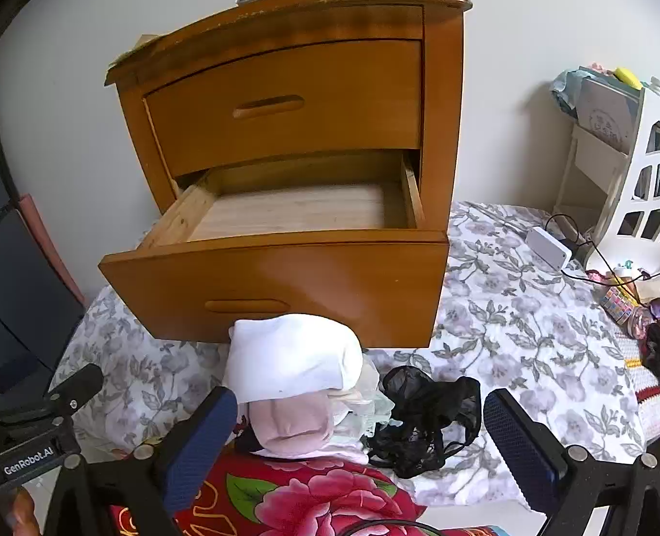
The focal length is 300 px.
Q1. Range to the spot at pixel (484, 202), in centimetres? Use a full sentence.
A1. In this image, the depth of the spot at pixel (484, 202) is roughly 75.0 centimetres.

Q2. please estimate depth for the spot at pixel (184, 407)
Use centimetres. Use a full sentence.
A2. The estimated depth of the spot at pixel (184, 407) from the camera is 41.1 centimetres.

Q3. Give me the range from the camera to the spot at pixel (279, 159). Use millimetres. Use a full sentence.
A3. The spot at pixel (279, 159) is at a depth of 500 millimetres.

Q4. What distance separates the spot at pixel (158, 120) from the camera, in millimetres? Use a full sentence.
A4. The distance from the camera to the spot at pixel (158, 120) is 352 millimetres.

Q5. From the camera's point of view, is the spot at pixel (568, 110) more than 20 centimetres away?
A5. Yes

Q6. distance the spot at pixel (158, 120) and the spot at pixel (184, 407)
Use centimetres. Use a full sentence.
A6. The 3D distance between the spot at pixel (158, 120) and the spot at pixel (184, 407) comes to 45.2 centimetres.

